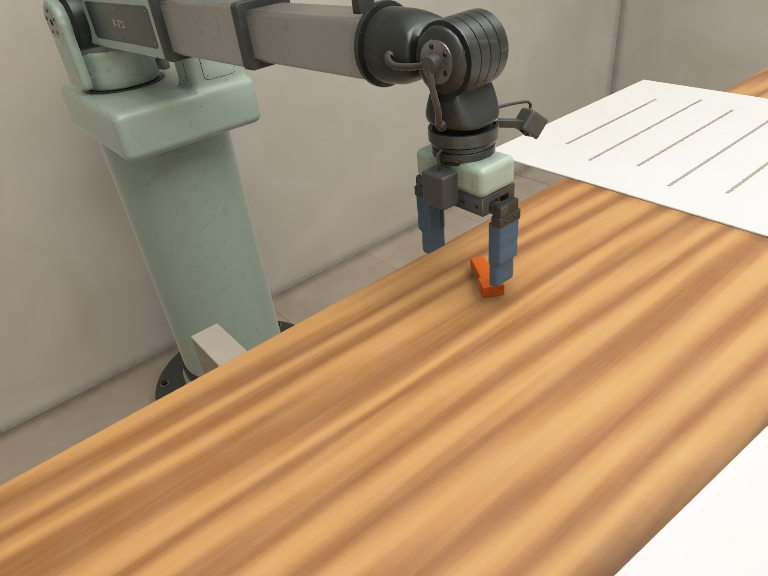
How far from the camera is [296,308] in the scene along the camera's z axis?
197.9cm

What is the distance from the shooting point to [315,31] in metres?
0.629

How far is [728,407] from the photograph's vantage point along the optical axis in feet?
1.637

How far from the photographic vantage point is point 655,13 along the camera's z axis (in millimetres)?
2618

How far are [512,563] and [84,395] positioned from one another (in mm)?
1638

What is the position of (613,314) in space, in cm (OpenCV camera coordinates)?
(24.3, 2.8, 61.6)

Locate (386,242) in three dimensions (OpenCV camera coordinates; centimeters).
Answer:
(1.0, -17.9, 228.9)

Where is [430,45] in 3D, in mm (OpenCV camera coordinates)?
(41, -214, 513)

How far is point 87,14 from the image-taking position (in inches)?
40.90

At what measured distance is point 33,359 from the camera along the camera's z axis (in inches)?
62.90

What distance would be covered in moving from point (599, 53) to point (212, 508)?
2.874 metres

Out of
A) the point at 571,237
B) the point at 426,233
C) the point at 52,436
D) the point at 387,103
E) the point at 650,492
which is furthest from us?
the point at 387,103

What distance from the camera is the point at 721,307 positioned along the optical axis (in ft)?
1.997

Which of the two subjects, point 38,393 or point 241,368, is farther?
point 38,393

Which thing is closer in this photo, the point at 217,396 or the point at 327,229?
the point at 217,396

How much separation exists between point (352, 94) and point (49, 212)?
98.6 cm

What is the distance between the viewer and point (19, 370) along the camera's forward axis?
158.5 cm

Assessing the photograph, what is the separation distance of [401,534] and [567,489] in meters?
0.132

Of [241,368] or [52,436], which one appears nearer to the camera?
[241,368]

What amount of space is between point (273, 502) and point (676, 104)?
1.045 metres

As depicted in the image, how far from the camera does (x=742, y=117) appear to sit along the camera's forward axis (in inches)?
40.16

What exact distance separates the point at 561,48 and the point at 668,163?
6.250 ft

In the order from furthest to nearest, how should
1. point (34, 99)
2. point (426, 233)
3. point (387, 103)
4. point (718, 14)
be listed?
point (718, 14), point (387, 103), point (34, 99), point (426, 233)
